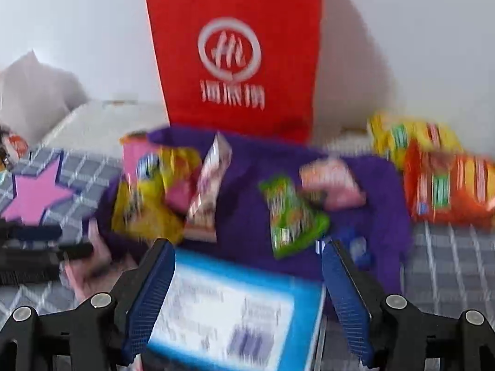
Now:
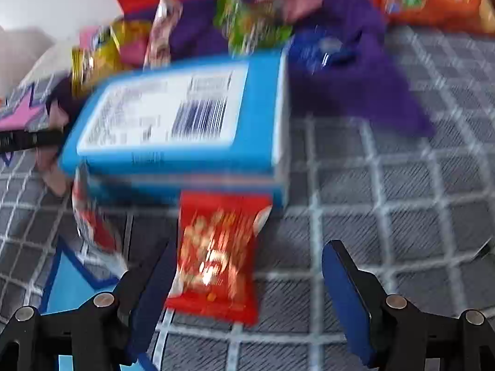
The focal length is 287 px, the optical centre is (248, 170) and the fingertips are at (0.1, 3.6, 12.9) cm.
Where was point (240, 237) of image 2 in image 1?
out of view
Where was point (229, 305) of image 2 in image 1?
out of view
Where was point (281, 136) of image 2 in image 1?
out of view
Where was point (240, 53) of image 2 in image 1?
[281, 238]
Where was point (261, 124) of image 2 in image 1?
[297, 367]
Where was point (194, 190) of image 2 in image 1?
out of view
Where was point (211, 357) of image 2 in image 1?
out of view
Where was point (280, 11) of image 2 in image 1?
[325, 199]
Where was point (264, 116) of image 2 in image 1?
[300, 361]
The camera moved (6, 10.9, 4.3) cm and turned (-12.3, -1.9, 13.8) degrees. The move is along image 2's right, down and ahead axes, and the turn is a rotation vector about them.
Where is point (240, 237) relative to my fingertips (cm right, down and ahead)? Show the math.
Match in image 1: out of view, so can't triangulate
Depth by eye ≈ 15.3 cm
Right of the camera = (x - centre x) × depth / focal length = (240 - 248) × 15.3 / 287 = -0.4 cm
Down from the camera = (y - centre y) × depth / focal length = (237 - 170) × 15.3 / 287 = 3.6 cm
From the fingertips = (right, down, depth) - fingertips = (-0.4, 3.6, 15.3) - (0.1, 3.6, 12.9) = (-0.5, 0.0, 2.4) cm
Would the fingertips close on that exact spot? no
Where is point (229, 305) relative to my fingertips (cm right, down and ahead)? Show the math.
Match in image 1: out of view, so can't triangulate
Depth by eye ≈ 14.1 cm
Right of the camera ≈ -1.0 cm
Down from the camera ≈ 7.2 cm
From the fingertips = (right, down, depth) - fingertips = (-1.0, 7.2, 14.1) - (0.1, 3.6, 12.9) = (-1.1, 3.6, 1.2) cm
Would the fingertips close on that exact spot? no
